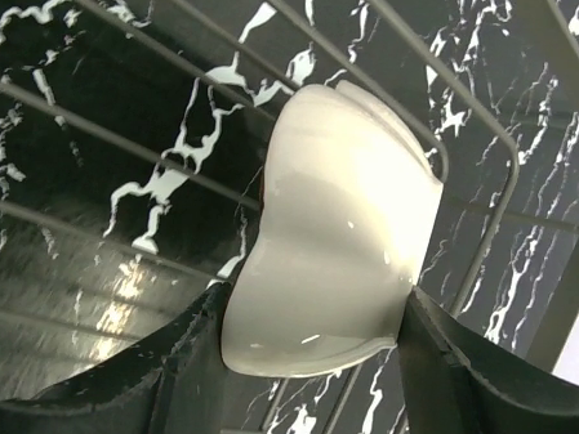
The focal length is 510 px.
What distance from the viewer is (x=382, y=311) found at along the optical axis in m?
0.13

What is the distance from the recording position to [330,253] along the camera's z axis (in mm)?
129

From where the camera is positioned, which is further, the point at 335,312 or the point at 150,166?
the point at 150,166

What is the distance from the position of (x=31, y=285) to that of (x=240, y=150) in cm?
9.0

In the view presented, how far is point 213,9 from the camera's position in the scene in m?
0.19

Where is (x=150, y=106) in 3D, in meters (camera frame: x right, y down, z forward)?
(-0.049, -0.039, 0.181)

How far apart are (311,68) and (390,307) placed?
12.4cm

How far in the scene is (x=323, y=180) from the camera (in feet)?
0.41

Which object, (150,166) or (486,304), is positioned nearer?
(150,166)

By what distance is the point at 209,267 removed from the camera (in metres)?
0.21

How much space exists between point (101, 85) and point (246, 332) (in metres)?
0.10

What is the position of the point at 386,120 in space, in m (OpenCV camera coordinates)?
(0.026, -0.025, 0.133)

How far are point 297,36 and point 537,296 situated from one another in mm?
311

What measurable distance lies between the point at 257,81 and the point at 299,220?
9.5 cm

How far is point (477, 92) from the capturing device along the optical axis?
0.948 ft

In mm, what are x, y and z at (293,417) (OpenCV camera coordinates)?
(2, 106, 264)

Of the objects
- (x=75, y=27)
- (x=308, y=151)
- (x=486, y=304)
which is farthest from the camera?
(x=486, y=304)

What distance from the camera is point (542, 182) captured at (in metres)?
0.36

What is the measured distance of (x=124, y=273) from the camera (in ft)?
0.63

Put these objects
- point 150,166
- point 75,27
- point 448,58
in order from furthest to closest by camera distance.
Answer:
1. point 448,58
2. point 150,166
3. point 75,27

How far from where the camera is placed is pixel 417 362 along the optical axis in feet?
0.35

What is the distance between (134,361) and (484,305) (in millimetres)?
315

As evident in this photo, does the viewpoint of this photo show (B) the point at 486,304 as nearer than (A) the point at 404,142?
No
